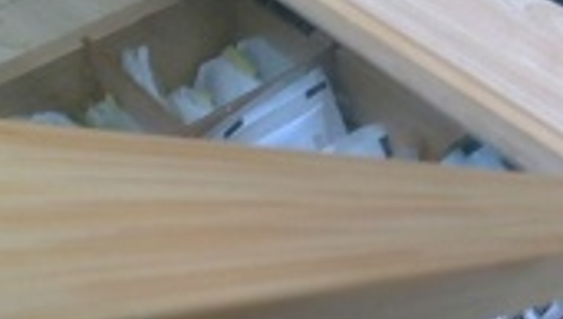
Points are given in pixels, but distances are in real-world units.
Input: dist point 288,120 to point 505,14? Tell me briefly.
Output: ~8.1 inches
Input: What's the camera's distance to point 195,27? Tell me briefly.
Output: Close to 12.7 inches.
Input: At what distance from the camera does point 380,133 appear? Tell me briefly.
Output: Depth: 11.0 inches.
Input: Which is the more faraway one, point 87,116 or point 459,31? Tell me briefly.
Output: I think point 459,31.
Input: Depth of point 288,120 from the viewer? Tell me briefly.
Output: 10.7 inches from the camera.
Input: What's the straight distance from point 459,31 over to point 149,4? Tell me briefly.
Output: They're about 7.2 inches apart.
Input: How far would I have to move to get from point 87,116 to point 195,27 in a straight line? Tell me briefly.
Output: I'd say 2.4 inches.
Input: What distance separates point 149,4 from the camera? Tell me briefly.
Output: I'd say 12.2 inches.
